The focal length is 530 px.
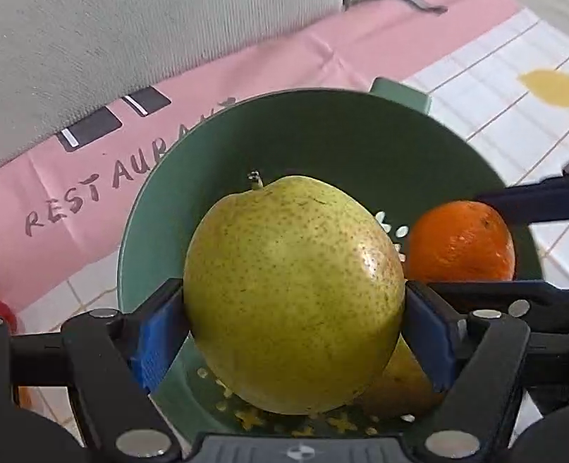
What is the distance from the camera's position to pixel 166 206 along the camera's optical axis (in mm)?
248

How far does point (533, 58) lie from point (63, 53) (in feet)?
1.283

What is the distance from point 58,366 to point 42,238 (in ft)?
0.796

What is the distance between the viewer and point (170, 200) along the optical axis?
0.250m

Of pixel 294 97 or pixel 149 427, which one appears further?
pixel 294 97

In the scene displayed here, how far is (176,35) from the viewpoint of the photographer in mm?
380

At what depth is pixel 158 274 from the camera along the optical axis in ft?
0.811

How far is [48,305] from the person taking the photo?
0.284m

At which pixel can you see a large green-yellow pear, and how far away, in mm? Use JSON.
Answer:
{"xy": [295, 293], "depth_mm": 120}

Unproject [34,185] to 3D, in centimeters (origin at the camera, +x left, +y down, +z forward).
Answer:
(16.7, -2.7, 32.3)

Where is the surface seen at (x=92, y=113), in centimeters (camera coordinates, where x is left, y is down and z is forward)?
(14.5, -8.5, 36.9)

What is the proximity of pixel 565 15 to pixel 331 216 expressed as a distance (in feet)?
1.588

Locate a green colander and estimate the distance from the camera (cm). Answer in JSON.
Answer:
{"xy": [185, 146], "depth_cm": 24.3}

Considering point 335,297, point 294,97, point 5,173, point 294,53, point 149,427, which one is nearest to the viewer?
point 149,427

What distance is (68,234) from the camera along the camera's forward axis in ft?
1.007

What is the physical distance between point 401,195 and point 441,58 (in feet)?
0.574

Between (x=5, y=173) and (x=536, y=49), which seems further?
(x=536, y=49)

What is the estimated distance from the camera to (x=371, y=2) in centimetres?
45.9

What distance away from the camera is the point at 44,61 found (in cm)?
32.4
